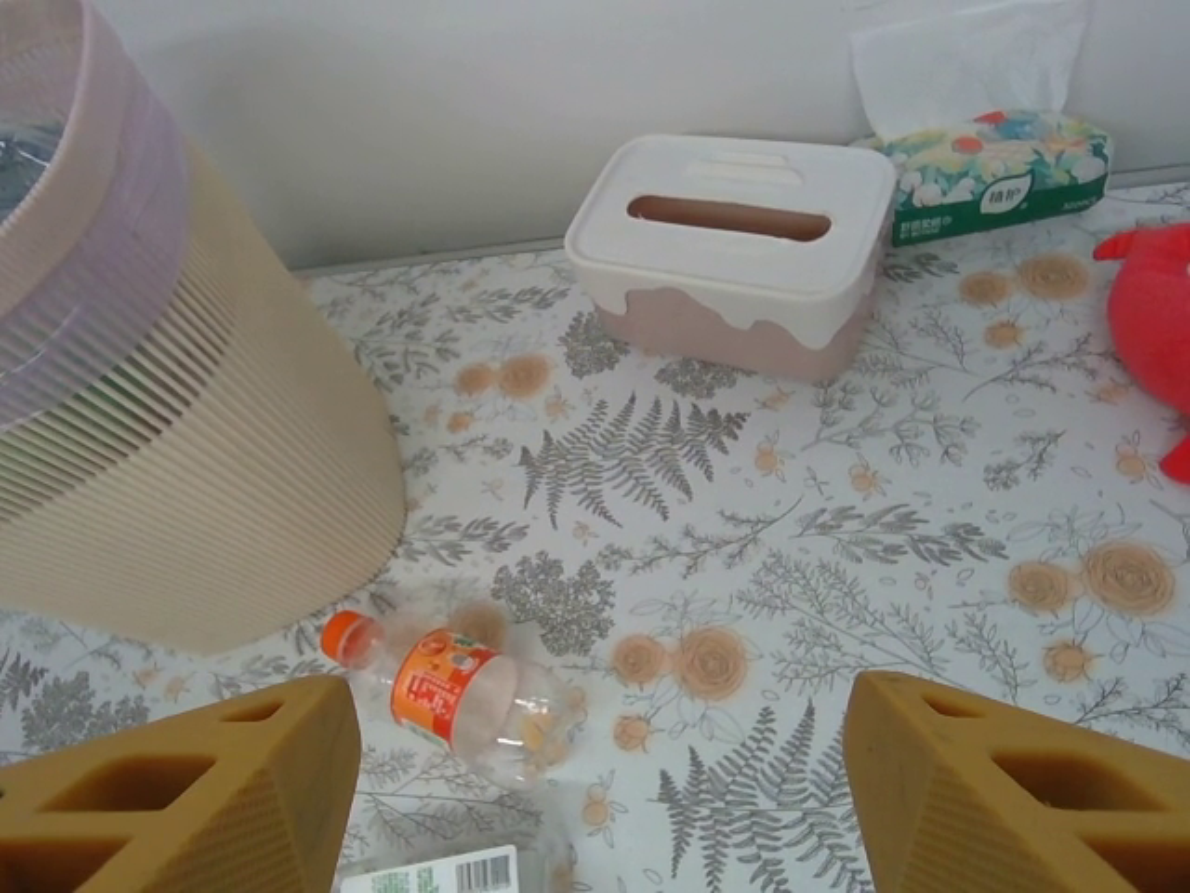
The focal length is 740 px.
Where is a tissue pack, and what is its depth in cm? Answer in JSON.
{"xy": [1006, 168], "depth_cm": 44.8}
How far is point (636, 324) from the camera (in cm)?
49.8
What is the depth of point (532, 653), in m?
0.435
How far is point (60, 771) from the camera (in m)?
0.067
